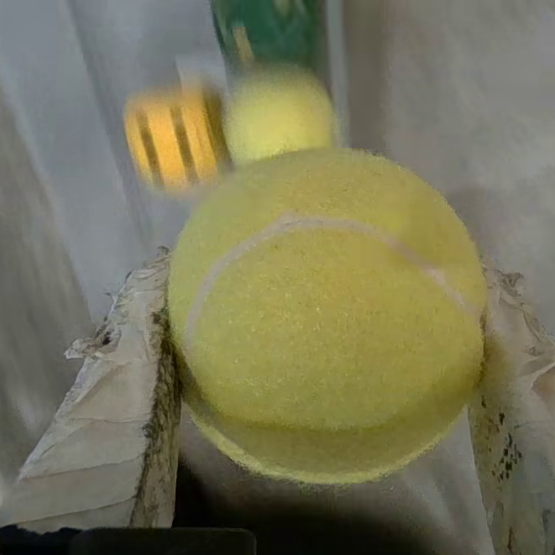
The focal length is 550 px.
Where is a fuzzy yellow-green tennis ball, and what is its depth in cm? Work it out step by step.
Pixel: (280, 112)
Edge pixels: (223, 122), (329, 100)
Size in pixels = sqrt((329 - 223)^2 + (122 - 100)^2) = 108 px
True size: about 6.2 cm
Depth = focal length * true size / size in pixels = 550 * 6.2 / 108 = 31.6 cm
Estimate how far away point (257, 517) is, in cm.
56.8
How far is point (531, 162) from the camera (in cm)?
35.2
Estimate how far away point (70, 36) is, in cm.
35.5
